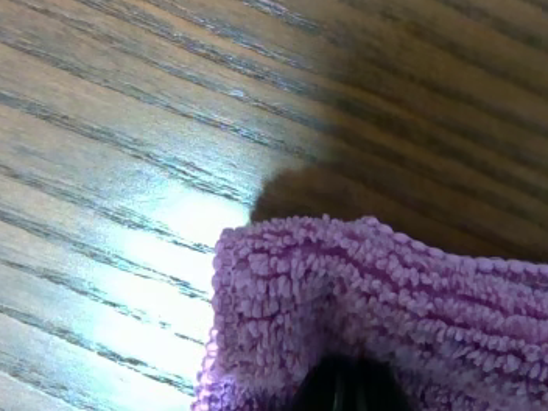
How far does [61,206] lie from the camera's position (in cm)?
9.9

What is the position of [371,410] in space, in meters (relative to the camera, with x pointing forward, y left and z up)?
(0.069, -0.014, -0.028)

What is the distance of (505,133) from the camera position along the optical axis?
0.259 ft

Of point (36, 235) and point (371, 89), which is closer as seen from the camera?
point (371, 89)

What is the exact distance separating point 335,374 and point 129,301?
1.71 inches

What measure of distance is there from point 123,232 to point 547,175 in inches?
2.99

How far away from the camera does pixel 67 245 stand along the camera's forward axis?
0.101m

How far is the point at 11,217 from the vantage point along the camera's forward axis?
10.2 centimetres

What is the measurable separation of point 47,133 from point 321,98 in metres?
0.049

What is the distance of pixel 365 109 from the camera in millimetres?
83

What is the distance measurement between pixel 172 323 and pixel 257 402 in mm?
24

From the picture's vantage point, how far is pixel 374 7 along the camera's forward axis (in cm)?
7.8

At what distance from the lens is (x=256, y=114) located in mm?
87

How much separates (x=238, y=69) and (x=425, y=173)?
0.117 ft

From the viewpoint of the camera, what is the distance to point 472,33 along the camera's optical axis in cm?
7.6

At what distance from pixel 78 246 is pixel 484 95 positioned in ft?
0.256

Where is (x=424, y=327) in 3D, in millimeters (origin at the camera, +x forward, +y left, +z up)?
(81, -25, -20)

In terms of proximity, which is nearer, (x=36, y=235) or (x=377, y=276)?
(x=377, y=276)

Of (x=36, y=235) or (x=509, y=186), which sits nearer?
(x=509, y=186)

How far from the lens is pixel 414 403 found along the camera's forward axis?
0.287 feet

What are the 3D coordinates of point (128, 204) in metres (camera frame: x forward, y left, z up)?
(0.096, 0.026, 0.000)
